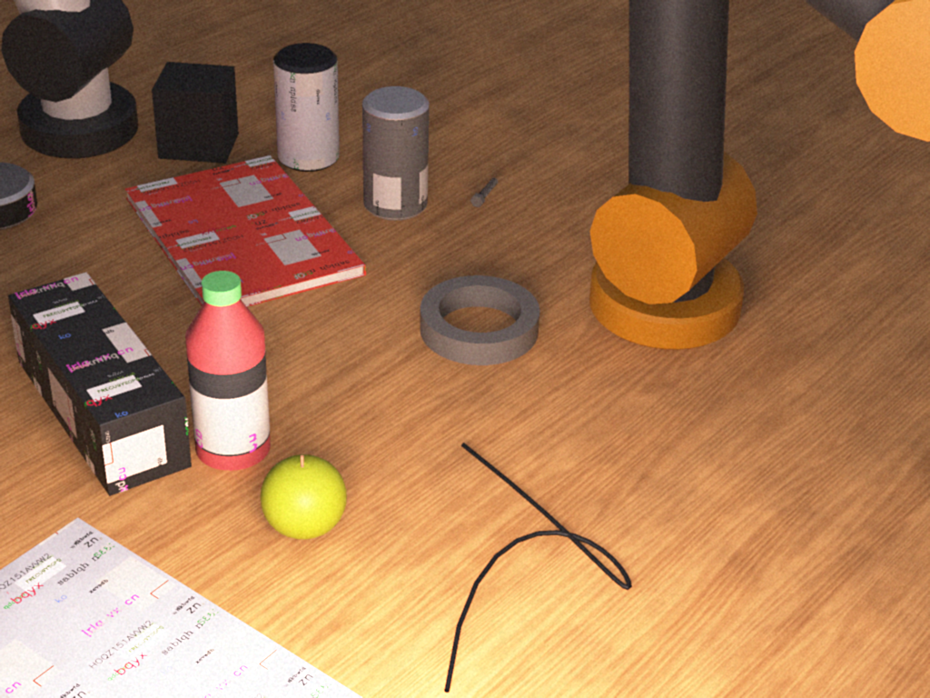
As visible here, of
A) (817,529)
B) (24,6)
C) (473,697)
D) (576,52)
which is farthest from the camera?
(576,52)

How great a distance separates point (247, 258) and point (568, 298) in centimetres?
31.2

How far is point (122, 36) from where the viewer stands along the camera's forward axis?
1749 mm

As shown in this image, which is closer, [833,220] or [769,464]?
[769,464]

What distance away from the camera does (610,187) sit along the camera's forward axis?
1.739 meters

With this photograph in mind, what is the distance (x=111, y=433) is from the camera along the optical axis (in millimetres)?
1288

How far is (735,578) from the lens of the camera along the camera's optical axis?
1.265 meters

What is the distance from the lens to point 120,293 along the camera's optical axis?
61.23 inches

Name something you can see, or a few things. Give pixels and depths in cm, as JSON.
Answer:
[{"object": "box", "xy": [195, 112], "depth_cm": 172.4}]

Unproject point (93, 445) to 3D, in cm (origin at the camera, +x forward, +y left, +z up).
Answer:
(131.4, 29.7, -7.7)

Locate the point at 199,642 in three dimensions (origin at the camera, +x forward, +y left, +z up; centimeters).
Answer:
(119.6, 19.3, -21.3)

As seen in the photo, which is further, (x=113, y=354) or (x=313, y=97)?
(x=313, y=97)

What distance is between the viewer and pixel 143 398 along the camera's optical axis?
1.307 meters

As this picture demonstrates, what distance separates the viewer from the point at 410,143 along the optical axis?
5.317 ft

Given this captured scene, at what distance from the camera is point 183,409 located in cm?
131.5

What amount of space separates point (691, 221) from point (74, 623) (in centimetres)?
62.0

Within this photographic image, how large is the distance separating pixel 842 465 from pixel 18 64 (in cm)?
93.9

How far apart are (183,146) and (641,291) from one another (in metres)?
0.553
